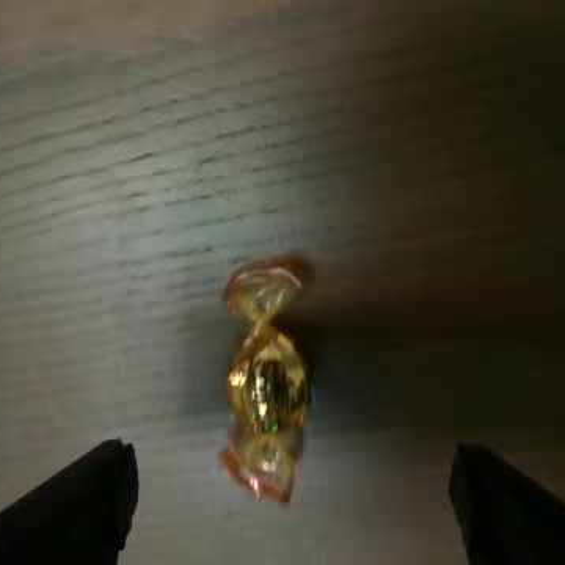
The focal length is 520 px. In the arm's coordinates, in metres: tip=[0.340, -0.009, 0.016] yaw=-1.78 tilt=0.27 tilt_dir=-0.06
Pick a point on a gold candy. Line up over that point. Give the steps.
Gold candy: at (266, 382)
Going straight down, the gripper lands at: (307, 392)
Offset right in the image ≈ -0.009 m
Offset up in the image ≈ 0.004 m
Image right, in the arm's axes = (cos(yaw), sin(yaw)) = (cos(-1.78), sin(-1.78)) = (-0.208, -0.978)
Image up, in the arm's axes = (-sin(yaw), cos(yaw)) = (0.978, -0.208)
Move = offset right * image right + offset up * image up = -0.009 * (-0.208, -0.978) + 0.004 * (0.978, -0.208) = (0.006, 0.008) m
New position = tip + move = (0.340, -0.009) + (0.006, 0.008) = (0.346, -0.001) m
Distance to move = sqrt(0.006^2 + 0.008^2) = 0.010 m
Already lined up (within 0.02 m)? 0.010 < 0.02, so yes
